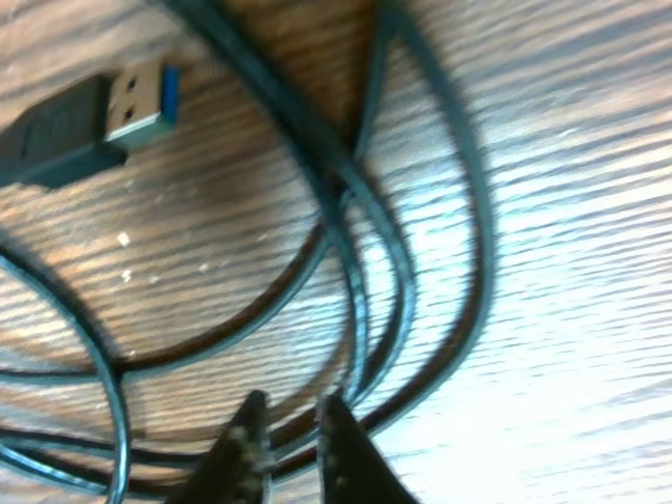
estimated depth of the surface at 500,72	8.3 cm.
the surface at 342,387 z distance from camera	12.6 cm.
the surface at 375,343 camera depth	11.8 cm.
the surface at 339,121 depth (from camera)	8.8 cm.
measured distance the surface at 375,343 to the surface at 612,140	6.7 cm.
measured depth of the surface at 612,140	8.9 cm.
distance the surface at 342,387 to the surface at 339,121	7.3 cm.
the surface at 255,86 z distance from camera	8.2 cm.
